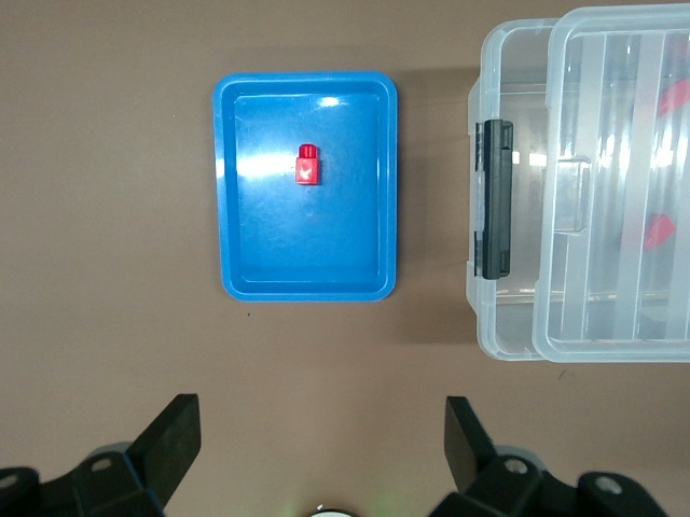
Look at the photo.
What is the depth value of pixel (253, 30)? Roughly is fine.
60 cm

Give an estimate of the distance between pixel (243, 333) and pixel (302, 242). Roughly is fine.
18 cm

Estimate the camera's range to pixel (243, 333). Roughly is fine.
68 cm

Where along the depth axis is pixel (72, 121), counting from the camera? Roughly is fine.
63 cm

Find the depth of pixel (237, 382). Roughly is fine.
69 cm

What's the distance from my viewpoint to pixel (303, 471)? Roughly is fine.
72 cm

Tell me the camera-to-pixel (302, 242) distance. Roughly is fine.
65 cm

